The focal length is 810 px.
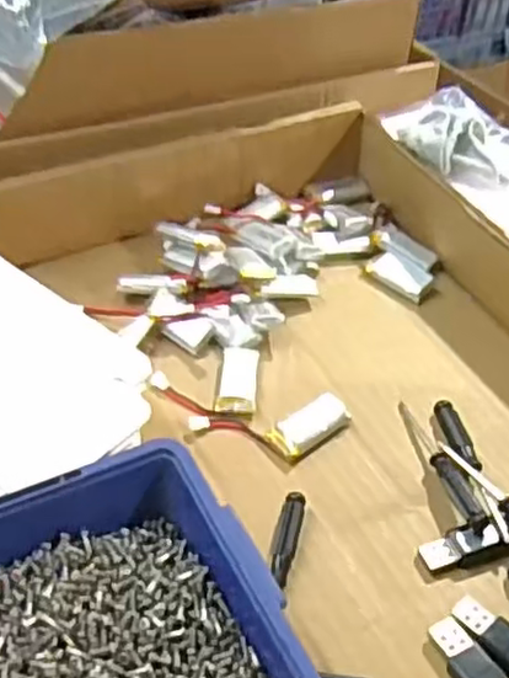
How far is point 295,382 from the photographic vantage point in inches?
16.93

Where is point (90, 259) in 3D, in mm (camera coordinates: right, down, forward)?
(-101, -47, 506)

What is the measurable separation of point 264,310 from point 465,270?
128mm

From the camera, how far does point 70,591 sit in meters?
0.294

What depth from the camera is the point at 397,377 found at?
0.434 metres

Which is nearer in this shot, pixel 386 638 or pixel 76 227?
pixel 386 638

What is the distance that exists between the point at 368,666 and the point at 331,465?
0.340 ft

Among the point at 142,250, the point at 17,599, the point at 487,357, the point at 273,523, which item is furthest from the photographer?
the point at 142,250

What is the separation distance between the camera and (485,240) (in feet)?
1.514

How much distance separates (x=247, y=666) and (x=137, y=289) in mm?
250

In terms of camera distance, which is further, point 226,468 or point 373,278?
point 373,278

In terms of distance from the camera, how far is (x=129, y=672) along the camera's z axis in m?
0.278

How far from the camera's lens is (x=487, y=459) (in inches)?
15.77

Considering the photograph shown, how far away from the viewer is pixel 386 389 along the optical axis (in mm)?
428

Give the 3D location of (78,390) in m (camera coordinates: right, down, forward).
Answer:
(-0.079, 0.024, 0.364)

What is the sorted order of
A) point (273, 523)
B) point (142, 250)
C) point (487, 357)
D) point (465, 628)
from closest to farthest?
1. point (465, 628)
2. point (273, 523)
3. point (487, 357)
4. point (142, 250)

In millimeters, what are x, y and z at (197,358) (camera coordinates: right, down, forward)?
(-31, 12, 441)

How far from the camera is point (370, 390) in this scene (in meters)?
0.427

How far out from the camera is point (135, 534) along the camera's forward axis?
1.019 feet

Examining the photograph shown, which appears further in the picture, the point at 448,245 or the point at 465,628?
the point at 448,245

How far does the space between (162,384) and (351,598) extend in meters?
0.151

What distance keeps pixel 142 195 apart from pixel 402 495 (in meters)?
0.247

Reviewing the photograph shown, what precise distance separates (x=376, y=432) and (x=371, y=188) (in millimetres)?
213
